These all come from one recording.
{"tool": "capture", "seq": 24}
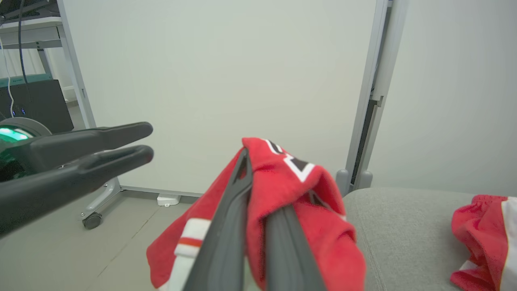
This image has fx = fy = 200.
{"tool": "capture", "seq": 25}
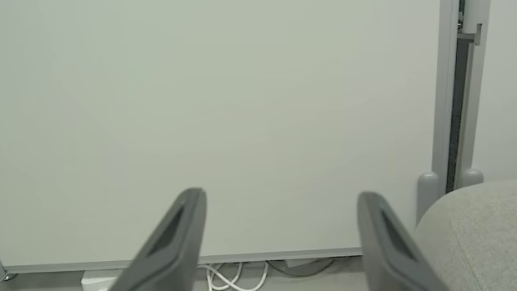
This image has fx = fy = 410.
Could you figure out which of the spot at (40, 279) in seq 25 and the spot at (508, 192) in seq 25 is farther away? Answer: The spot at (40, 279) in seq 25.
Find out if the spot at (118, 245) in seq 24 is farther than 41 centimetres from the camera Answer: Yep.
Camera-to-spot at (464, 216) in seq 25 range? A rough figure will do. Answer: Roughly 43 centimetres.
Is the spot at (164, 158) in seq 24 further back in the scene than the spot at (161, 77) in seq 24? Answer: Yep.
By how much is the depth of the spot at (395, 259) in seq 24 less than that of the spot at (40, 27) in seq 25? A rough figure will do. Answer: 47 centimetres.
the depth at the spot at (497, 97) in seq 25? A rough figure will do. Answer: Roughly 69 centimetres.
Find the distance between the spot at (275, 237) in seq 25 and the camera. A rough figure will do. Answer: Roughly 85 centimetres.
